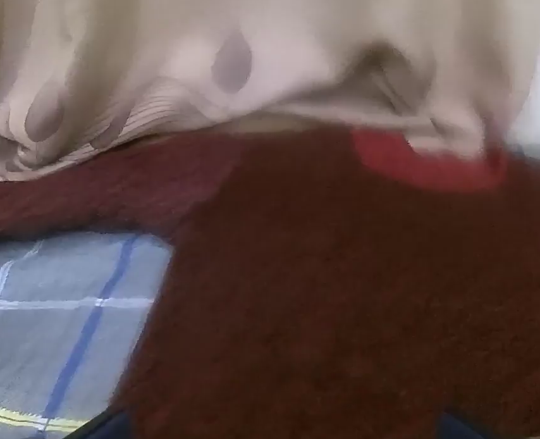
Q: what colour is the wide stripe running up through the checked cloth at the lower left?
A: the wide stripe is blue.
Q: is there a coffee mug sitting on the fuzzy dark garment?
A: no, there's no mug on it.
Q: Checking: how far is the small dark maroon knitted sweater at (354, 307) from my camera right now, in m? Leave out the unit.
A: 0.29
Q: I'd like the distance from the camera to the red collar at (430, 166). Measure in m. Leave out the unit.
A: 0.48
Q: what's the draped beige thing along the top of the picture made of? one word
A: fabric
